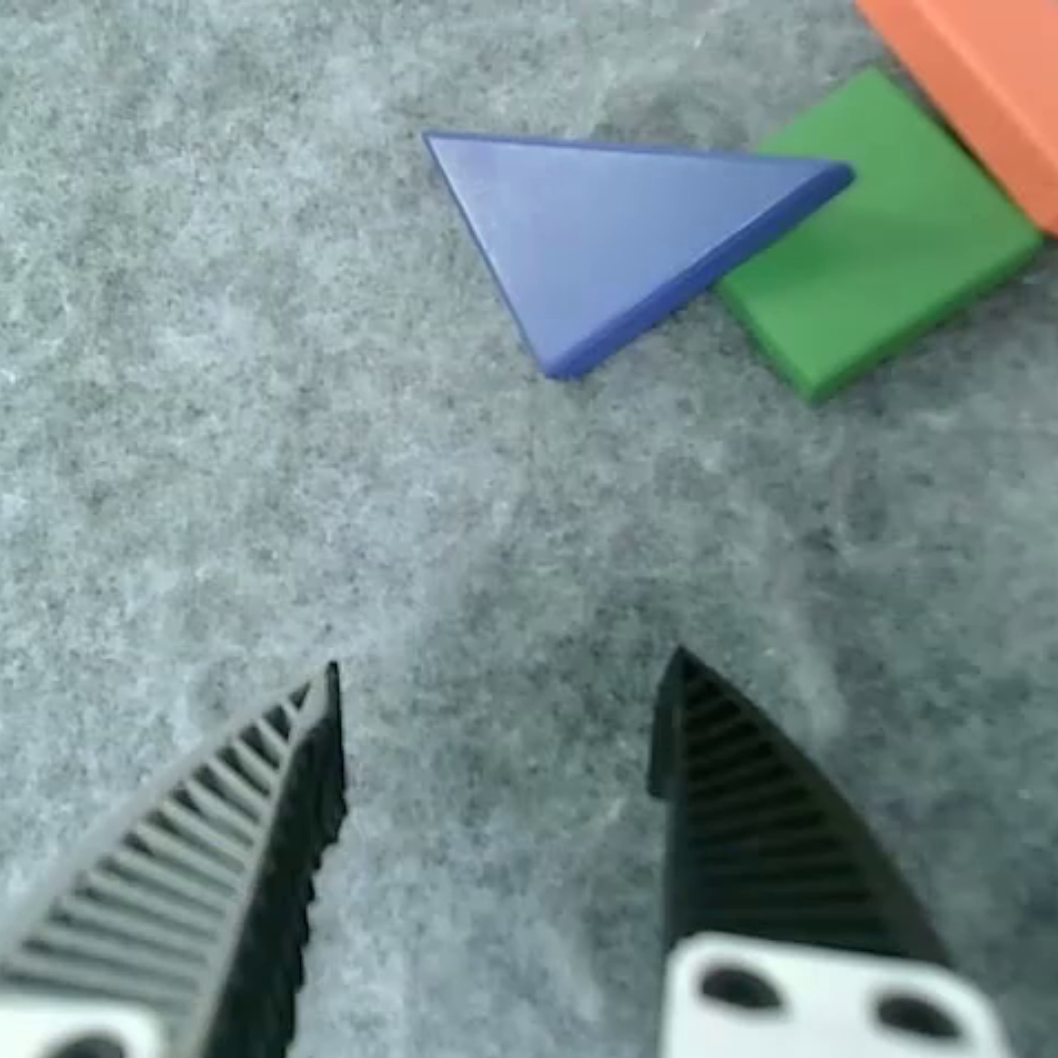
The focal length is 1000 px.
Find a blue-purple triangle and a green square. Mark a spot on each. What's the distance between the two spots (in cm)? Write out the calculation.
Blue-purple triangle: pixel (619, 211), depth ≈ 14.3 cm
Green square: pixel (886, 253), depth ≈ 13.7 cm
Offset across the image ≈ 3.6 cm
Depth offset = 14.3 − 13.7 = 0.6 cm
Distance = √(offset across the image² + depth offset²) = √(3.6² + 0.6²) = 3.6 cm
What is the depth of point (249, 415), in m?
0.171
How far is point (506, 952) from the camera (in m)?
0.143
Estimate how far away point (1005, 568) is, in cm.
13.6
